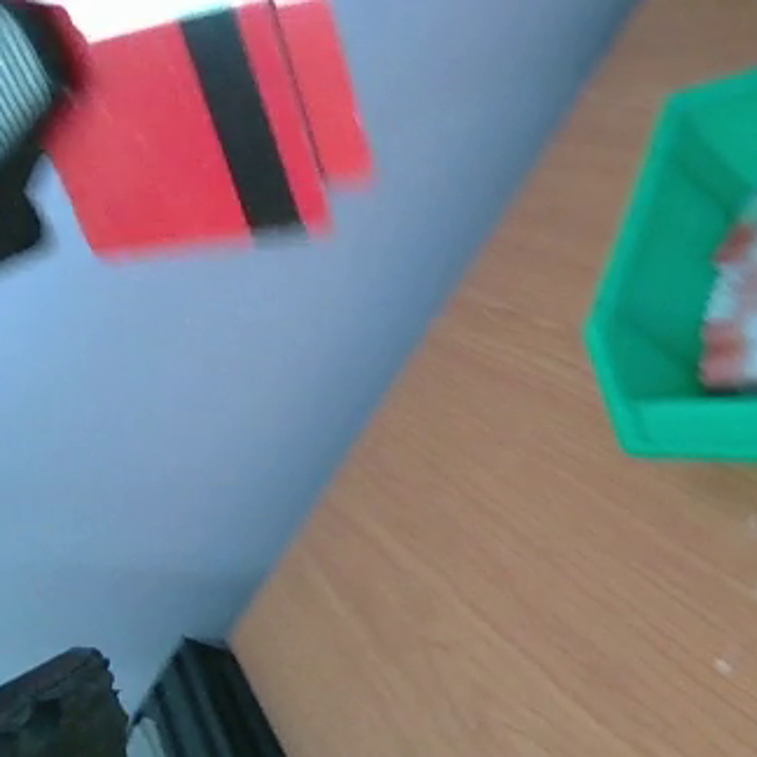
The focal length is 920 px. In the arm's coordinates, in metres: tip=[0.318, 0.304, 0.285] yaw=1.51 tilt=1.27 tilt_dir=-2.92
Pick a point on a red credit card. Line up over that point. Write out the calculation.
Red credit card: at (213, 94)
Where the gripper would land: right of the picture
Offset right in the picture ~ -0.027 m
Offset up in the picture ~ 0.092 m
Picture right, in the arm's axes = (cos(yaw), sin(yaw)) = (cos(1.51), sin(1.51)) = (0.061, 0.998)
Picture up, in the arm's axes = (-sin(yaw), cos(yaw)) = (-0.998, 0.061)
Move = offset right * picture right + offset up * picture up = -0.027 * (0.061, 0.998) + 0.092 * (-0.998, 0.061) = (-0.093, -0.021) m
New position = tip + move = (0.318, 0.304) + (-0.093, -0.021) = (0.225, 0.283) m
Distance to move = sqrt((-0.093)**2 + (-0.021)**2) = 0.095 m
Lined up before the move (within 0.02 m)? 0.095 >= 0.02, so no
